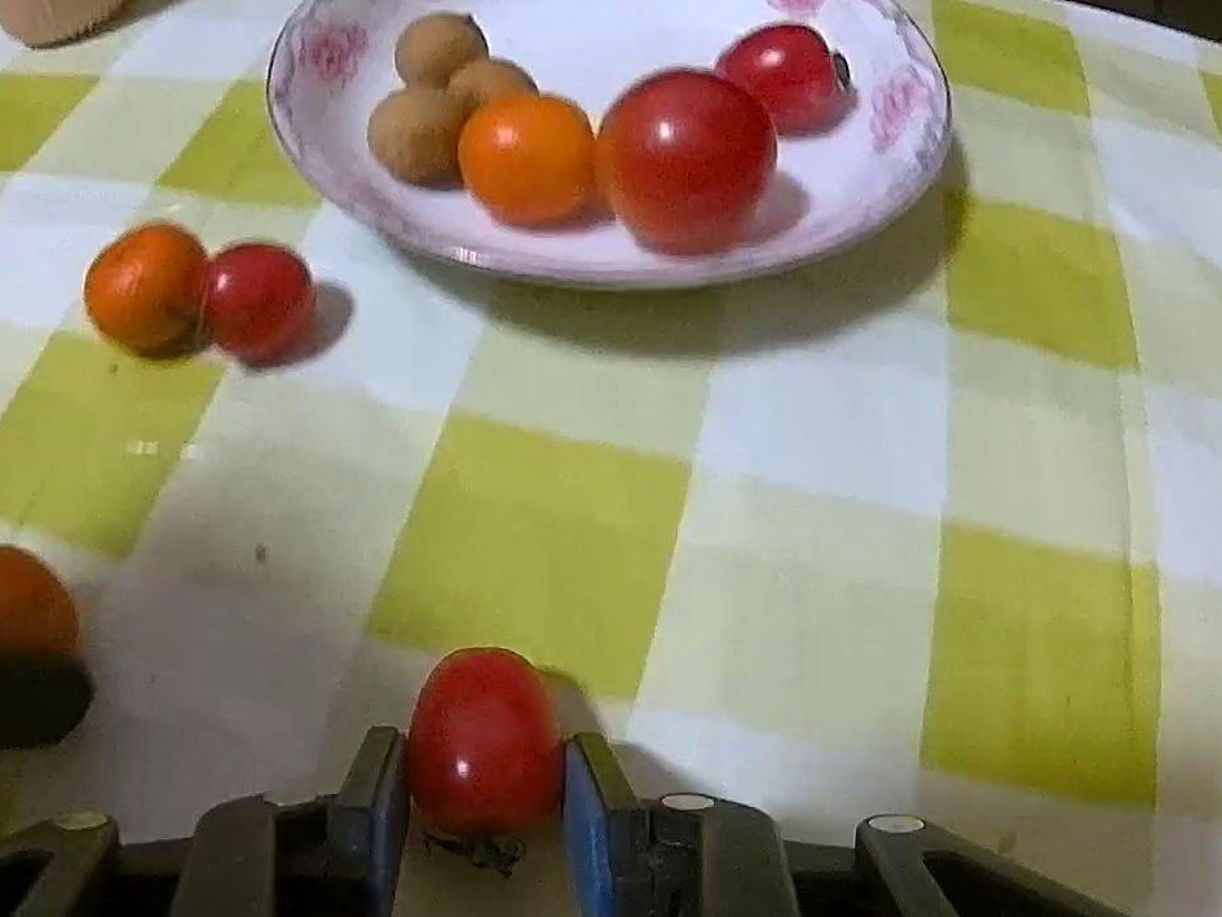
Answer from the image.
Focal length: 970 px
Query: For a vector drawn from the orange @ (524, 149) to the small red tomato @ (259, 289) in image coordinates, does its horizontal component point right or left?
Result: left
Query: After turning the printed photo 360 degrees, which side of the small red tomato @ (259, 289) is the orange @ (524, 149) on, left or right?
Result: right
